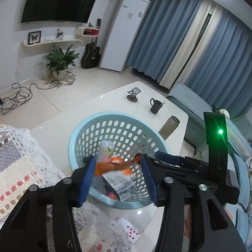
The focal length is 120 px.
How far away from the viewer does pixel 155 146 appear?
0.369 meters

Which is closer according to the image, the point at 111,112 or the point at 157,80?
the point at 111,112

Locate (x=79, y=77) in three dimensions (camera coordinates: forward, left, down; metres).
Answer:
(1.734, 0.751, -0.804)

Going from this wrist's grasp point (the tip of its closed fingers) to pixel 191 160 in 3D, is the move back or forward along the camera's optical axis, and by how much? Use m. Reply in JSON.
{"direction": "forward", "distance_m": 0.062}

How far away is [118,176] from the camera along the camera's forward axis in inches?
11.88

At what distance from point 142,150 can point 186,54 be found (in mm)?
2263

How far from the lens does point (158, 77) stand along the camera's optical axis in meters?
2.317

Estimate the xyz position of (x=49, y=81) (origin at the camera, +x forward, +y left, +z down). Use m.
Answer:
(1.402, 1.105, -0.663)

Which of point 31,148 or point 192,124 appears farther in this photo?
point 192,124

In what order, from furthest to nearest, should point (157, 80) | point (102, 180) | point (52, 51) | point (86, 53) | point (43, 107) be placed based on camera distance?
point (157, 80), point (86, 53), point (52, 51), point (43, 107), point (102, 180)

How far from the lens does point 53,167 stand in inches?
5.17

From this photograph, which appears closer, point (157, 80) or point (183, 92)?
point (183, 92)

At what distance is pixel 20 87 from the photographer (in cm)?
110.2

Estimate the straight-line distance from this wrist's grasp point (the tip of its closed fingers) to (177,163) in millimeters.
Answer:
139

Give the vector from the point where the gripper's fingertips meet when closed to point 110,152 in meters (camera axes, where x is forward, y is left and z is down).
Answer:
(0.257, 0.044, 0.050)

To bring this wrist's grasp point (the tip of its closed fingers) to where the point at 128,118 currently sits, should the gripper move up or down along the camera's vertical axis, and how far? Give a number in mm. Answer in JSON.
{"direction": "up", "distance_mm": 62}

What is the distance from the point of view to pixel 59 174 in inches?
5.11

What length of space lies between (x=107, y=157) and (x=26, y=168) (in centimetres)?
29.6

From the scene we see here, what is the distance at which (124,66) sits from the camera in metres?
2.498

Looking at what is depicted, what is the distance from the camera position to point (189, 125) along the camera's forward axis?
135.6cm

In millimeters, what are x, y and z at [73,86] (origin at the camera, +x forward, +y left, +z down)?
(1503, 727, -555)

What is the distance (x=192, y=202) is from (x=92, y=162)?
94 millimetres

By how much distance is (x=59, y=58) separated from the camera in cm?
118.0

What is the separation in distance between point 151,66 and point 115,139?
2300mm

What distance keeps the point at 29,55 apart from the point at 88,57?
45.07 inches

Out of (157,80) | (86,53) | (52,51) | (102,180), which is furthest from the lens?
(157,80)

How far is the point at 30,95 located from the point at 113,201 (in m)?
1.554
